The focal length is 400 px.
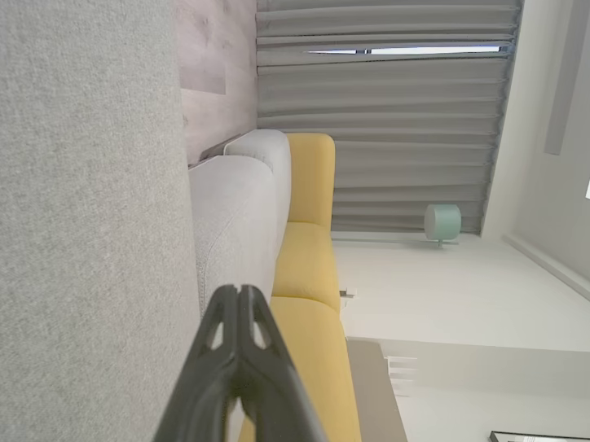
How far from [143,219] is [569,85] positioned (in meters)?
3.718

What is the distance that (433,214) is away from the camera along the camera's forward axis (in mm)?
3284

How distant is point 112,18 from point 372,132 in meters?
3.494

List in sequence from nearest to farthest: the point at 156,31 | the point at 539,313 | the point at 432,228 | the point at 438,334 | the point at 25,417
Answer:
the point at 25,417
the point at 156,31
the point at 438,334
the point at 539,313
the point at 432,228

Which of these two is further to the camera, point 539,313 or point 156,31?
point 539,313

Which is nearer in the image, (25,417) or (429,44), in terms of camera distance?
(25,417)

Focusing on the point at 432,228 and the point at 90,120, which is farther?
the point at 432,228

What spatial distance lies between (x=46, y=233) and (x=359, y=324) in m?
2.107

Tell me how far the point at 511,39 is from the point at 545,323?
2274mm

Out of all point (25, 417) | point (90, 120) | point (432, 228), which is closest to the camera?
point (25, 417)

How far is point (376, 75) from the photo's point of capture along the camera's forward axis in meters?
3.470

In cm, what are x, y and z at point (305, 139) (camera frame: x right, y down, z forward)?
(5.9, -54.7, 281.2)

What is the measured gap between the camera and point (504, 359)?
6.622ft

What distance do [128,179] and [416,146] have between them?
3.602 meters

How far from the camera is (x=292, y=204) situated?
282.1 cm

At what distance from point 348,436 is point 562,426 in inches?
55.03

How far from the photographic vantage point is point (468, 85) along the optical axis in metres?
3.494

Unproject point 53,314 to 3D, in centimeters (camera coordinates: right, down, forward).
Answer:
(-10.5, 4.0, 15.6)

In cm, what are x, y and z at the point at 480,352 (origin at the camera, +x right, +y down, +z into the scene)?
(89.9, 64.7, 201.3)

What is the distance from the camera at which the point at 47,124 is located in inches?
6.24

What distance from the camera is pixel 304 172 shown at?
278.9 centimetres

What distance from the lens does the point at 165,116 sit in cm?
31.0

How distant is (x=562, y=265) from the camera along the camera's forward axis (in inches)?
117.43
